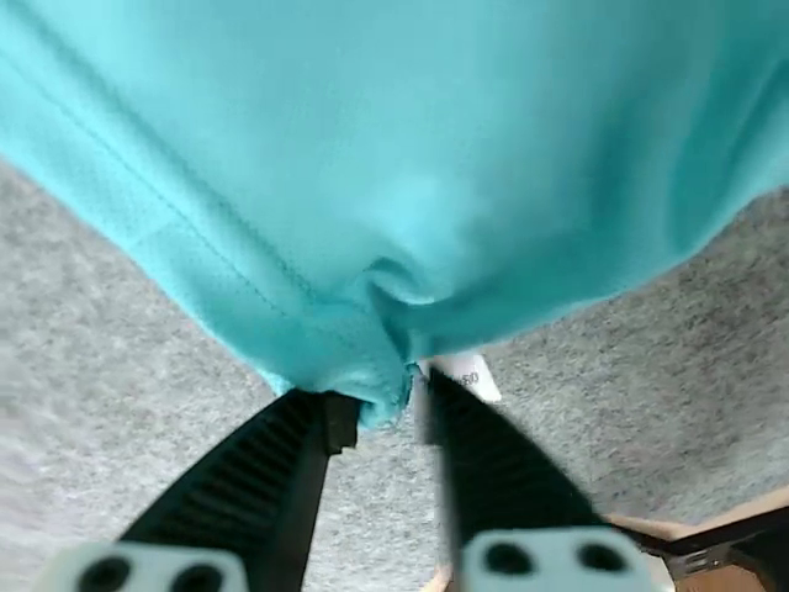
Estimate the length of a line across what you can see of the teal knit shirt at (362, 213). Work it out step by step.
Physical span ~ 13.4 cm
Edges: (75, 213), (736, 213)
Span in the image = 736 - 75 = 661 px
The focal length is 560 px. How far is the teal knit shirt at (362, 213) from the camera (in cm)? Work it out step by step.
Depth = focal length * physical span / span in the image = 560 * 13.4 / 661 = 11.4 cm
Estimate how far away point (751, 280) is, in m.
0.148
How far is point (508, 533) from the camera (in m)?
0.079
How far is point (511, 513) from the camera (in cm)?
8.3
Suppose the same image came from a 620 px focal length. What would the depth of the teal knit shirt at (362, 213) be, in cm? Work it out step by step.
Depth = focal length * physical span / span in the image = 620 * 13.4 / 661 = 12.6 cm
